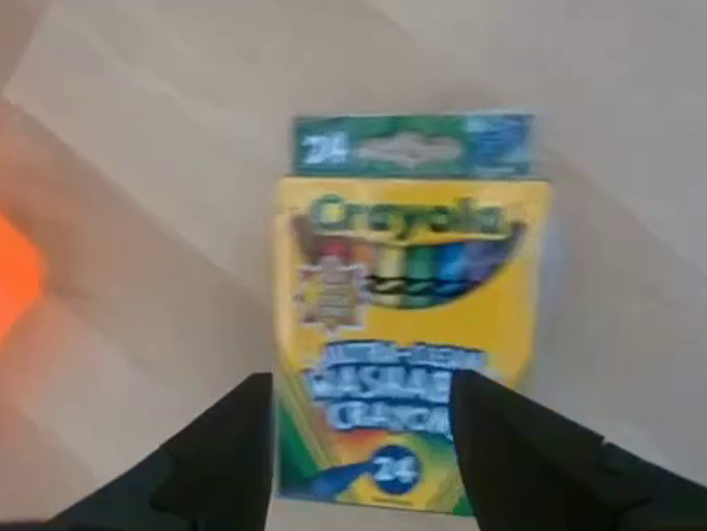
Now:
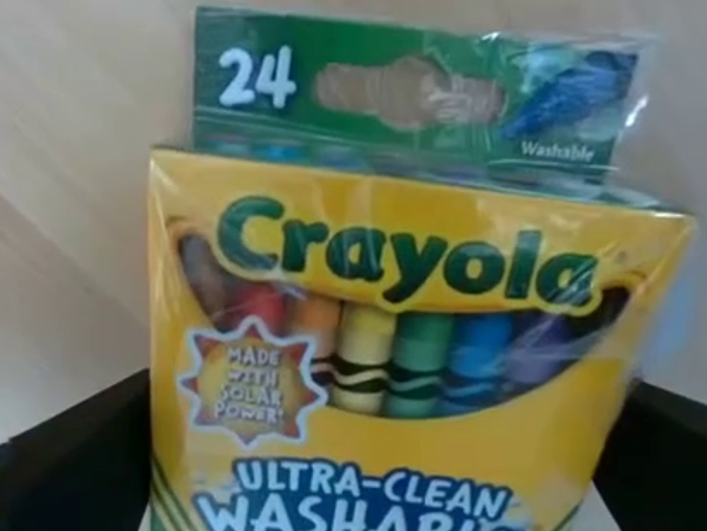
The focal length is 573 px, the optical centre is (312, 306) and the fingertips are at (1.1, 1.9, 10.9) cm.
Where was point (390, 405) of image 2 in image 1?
[406, 301]
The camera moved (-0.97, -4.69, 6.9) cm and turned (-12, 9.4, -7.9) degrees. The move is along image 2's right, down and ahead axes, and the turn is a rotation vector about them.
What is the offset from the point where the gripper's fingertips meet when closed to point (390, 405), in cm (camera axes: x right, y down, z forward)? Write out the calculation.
Same point in image 1: (406, 301)
Lens distortion: small
Corrected for the turn = (406, 301) rotated by (12, -9.4, 7.9) degrees = (320, 187)
Disparity in y = 187 - 405 = -218 px
Pixels from centre = 187 - 306 = -119 px
Depth = (focal length * move down - pixels from centre * move ahead) / disparity = (573 * (-4.69) - (-119) * 6.9) / (-218) = (-2687.37 - (-821.1)) / (-218) = -1866.27 / (-218) = 8.6 cm
Right of the camera = (x - centre x) * depth / focal length = (390 - 312) * 8.6 / 573 = 1.2 cm
Down from the camera = (y - centre y) * depth / focal length = (405 - 306) * 8.6 / 573 = 1.5 cm
From the fingertips = (right, down, depth) - fingertips = (1.2, 1.5, 8.6) - (1.1, 1.9, 10.9) = (0.1, -0.4, -2.3) cm
Between the fingers? maybe
